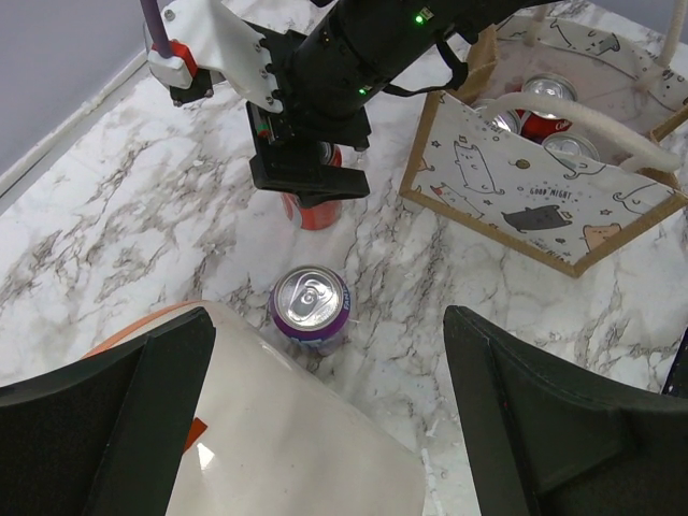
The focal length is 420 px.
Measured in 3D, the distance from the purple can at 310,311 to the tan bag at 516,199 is 8.8 inches.
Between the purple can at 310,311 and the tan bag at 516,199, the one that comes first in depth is the purple can.
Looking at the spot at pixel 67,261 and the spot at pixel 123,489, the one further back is the spot at pixel 67,261.
